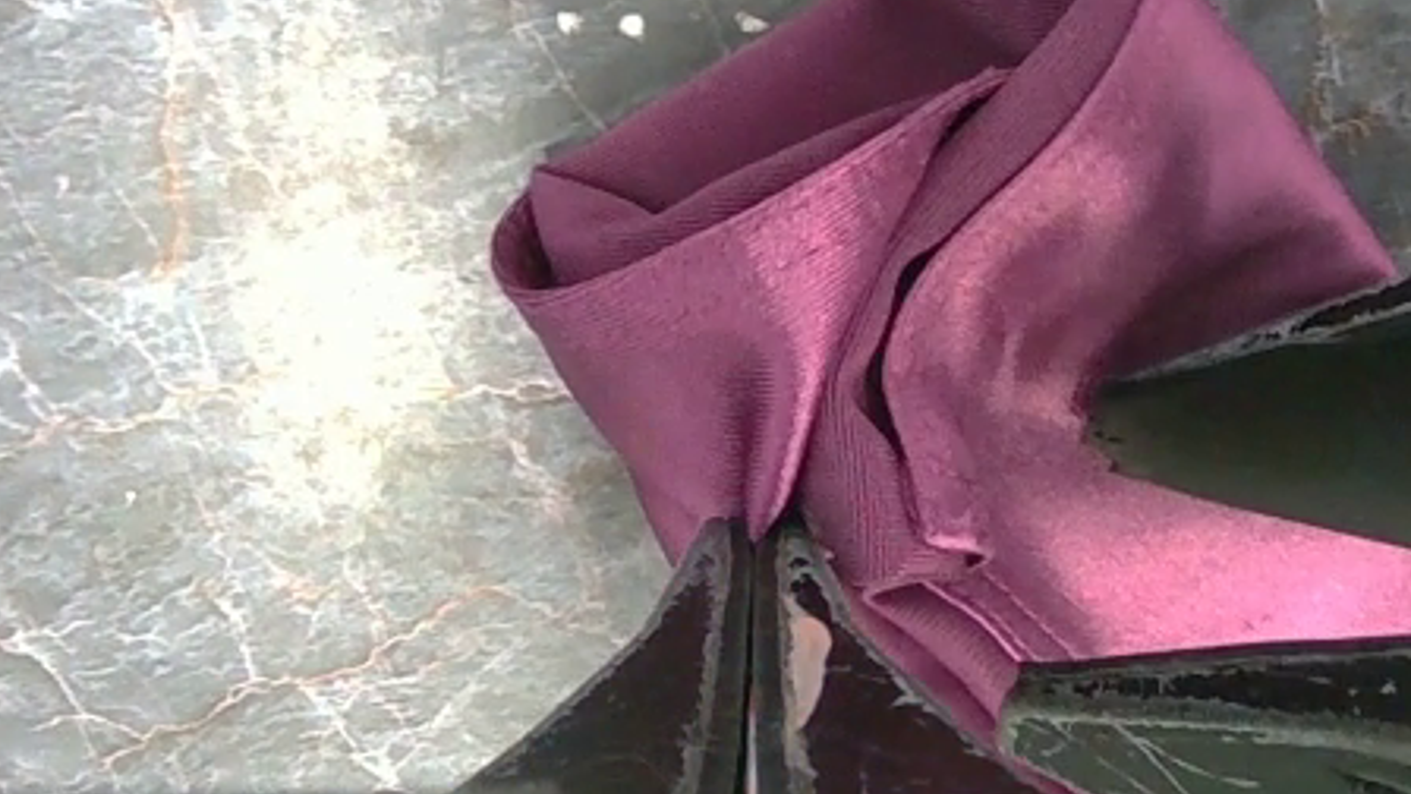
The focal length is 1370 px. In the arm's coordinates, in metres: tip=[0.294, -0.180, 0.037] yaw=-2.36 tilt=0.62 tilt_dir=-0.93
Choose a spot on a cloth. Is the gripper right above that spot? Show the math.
Cloth: at (987, 190)
Going straight down, the gripper lands at: (733, 469)
Error right in the image ~ 0.022 m
Error up in the image ~ 0.040 m
Image right, in the arm's axes = (cos(yaw), sin(yaw)) = (cos(-2.36), sin(-2.36)) = (-0.710, -0.704)
Image up, in the arm's axes = (-sin(yaw), cos(yaw)) = (0.704, -0.710)
Move = error right * image right + error up * image up = 0.022 * (-0.710, -0.704) + 0.040 * (0.704, -0.710) = (0.013, -0.044) m
Target = tip + move = (0.294, -0.180) + (0.013, -0.044) = (0.307, -0.224) m
Length of the move = sqrt(0.013**2 + (-0.044)**2) = 0.046 m
Lined up (within 0.02 m)? 0.046 >= 0.02, so no
